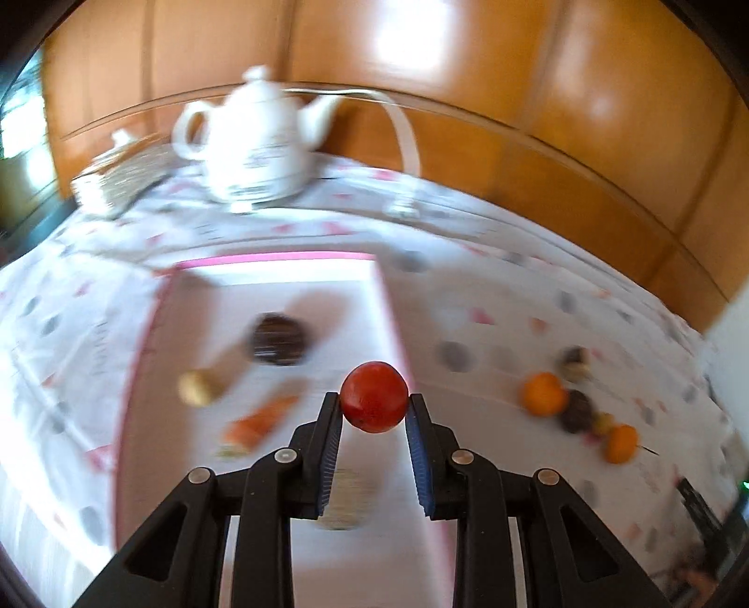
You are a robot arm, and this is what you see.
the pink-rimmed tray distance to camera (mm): 241
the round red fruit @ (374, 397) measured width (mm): 28
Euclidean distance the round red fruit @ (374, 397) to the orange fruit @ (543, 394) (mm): 162
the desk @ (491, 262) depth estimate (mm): 309
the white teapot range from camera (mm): 265
